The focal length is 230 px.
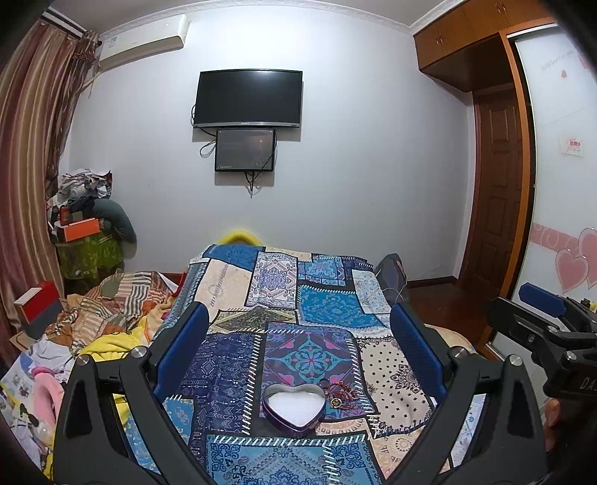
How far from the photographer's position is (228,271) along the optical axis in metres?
0.811

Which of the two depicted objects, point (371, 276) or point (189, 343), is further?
point (371, 276)

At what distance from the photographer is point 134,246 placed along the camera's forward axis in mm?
1492

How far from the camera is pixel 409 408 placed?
28.5cm

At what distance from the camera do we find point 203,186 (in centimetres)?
148.2

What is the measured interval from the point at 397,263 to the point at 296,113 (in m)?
1.343

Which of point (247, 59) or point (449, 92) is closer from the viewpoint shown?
point (247, 59)

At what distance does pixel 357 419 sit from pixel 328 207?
1.474 m

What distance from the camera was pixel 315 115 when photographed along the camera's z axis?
1.464 meters

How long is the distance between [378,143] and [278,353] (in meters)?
1.639

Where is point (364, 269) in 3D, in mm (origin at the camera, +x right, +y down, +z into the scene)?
(281, 128, 965)

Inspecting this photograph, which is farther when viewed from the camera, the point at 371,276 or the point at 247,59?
the point at 247,59

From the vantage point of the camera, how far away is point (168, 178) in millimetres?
1420

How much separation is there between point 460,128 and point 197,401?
8.483 ft

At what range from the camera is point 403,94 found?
148.7 cm

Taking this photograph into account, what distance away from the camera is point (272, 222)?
162.2 cm

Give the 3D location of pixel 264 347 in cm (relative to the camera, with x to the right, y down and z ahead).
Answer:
(-7.3, 22.3, 43.6)

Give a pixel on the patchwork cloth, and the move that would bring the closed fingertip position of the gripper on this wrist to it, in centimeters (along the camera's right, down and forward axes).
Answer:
(328, 310), offset (9.7, 19.7, 60.4)
